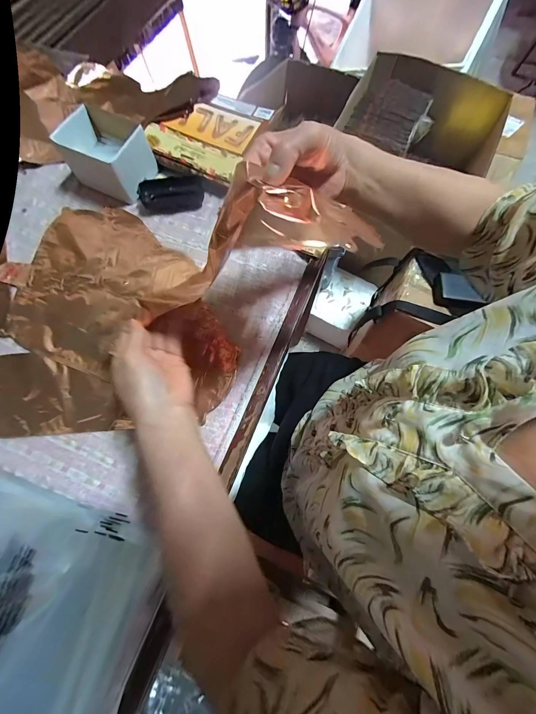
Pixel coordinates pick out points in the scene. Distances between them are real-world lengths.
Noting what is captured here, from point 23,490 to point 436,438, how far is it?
1.535 ft

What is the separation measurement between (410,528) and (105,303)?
0.475 meters

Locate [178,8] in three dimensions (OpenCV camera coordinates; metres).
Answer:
(-0.438, -1.700, 1.341)

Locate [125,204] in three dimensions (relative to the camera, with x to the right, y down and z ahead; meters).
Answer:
(-0.253, -0.270, 0.490)

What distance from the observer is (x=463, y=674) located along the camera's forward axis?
0.129 metres

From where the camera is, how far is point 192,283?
1.344 feet

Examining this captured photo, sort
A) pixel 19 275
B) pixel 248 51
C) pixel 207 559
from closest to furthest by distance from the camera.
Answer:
pixel 207 559 → pixel 19 275 → pixel 248 51

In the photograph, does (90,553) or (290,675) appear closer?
(290,675)

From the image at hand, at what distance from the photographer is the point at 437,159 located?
3.451 ft

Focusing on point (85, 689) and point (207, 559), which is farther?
point (85, 689)

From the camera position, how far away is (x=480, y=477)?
0.543 ft

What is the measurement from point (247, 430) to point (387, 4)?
156.5 centimetres

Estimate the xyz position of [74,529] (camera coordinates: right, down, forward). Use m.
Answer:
(-0.229, 0.205, 0.330)

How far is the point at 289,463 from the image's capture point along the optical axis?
0.480 m

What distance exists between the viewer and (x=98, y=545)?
32.7 cm

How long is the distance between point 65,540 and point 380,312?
0.677m

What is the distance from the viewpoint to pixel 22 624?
299 millimetres

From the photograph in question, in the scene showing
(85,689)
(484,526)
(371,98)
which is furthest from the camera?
(371,98)

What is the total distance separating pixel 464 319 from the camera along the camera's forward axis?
0.243m

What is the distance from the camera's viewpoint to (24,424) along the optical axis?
0.377m

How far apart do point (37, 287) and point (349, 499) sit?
1.759ft

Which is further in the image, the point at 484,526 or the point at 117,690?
the point at 117,690

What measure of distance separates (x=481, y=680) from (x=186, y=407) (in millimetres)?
256
